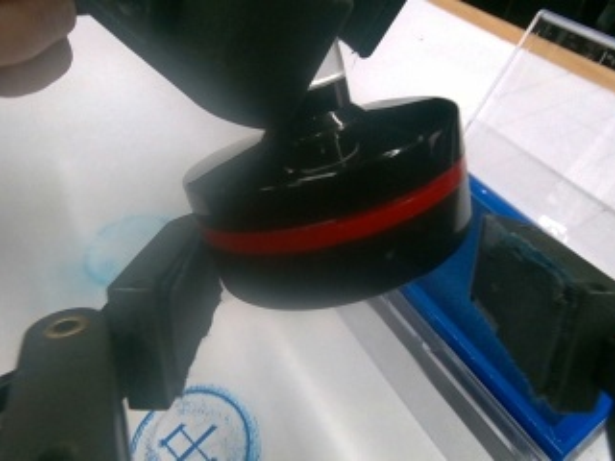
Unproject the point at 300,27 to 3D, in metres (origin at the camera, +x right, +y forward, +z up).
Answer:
(-0.001, 0.052, 0.025)

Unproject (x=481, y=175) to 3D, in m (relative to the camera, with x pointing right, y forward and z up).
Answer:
(0.107, 0.255, 0.034)

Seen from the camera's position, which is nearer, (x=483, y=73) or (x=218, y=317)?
(x=218, y=317)

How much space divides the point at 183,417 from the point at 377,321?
0.08m

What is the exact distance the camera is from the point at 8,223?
20.4cm

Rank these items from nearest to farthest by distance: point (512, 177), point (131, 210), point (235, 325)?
point (235, 325), point (131, 210), point (512, 177)

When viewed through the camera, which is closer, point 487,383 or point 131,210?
point 487,383

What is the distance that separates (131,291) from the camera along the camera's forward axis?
0.223 ft

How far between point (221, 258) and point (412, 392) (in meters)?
0.11

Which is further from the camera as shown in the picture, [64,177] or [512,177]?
[512,177]

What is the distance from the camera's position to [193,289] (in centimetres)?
7.9

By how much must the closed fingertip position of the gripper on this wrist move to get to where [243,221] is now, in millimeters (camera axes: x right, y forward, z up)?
(-23, -29, 8)

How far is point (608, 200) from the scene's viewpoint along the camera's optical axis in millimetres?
245

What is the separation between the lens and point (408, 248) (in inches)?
3.23

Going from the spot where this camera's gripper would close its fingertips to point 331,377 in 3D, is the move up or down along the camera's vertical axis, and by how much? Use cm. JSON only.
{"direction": "down", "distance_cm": 4.9}

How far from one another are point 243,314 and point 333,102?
112 millimetres

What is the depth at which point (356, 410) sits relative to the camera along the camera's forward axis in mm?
151

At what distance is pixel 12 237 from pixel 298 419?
0.523ft

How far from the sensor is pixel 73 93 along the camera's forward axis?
0.29 meters

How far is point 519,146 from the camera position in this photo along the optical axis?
28.0cm

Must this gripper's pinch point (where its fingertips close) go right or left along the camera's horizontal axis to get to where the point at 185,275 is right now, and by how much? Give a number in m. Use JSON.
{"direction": "left", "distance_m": 0.032}

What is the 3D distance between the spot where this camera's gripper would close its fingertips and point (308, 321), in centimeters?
7.1

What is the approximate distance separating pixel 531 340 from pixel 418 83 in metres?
0.30

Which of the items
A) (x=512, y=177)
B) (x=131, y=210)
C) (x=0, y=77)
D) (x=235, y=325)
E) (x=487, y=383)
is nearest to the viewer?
(x=0, y=77)

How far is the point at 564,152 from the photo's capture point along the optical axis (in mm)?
278

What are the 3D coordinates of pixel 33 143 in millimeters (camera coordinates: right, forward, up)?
(-163, 249, 52)
